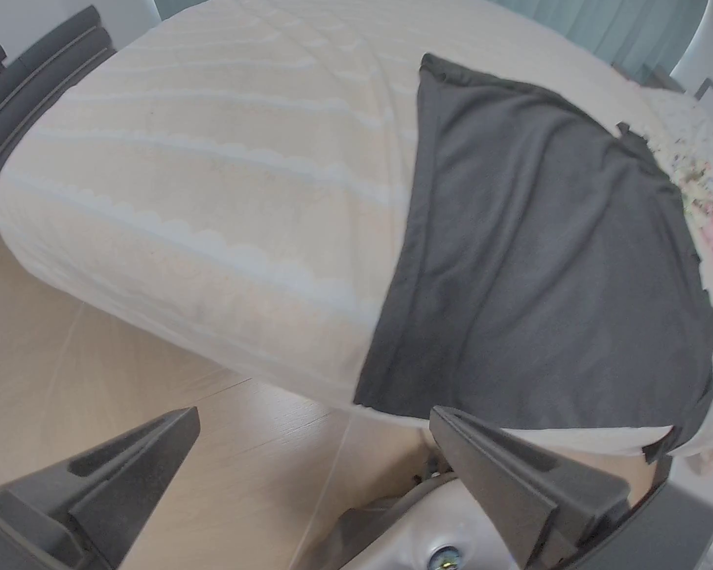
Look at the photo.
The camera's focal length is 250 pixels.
Distance from camera to the spot at pixel 126,187: does it exceed 63 mm? Reply YES or NO. YES
What distance is the spot at pixel 381,148 from the camera at (millimetres)? Leave out the unit. 184
Report the depth value at the spot at pixel 425,500. (in millimetres) Leave out the unit. 288
If I drew a straight line from the spot at pixel 426,278 to the spot at pixel 225,119, how long would it be (millimetres)? Leave out the unit. 211
Could you estimate how far the spot at pixel 503,399 is from the camera (millimetres)? Leave out the unit. 144
i need the depth for the spot at pixel 501,234
(in millimetres) Leave out the unit. 163
what depth is the spot at pixel 426,278 at
(in millimetres) Leave out the unit. 146
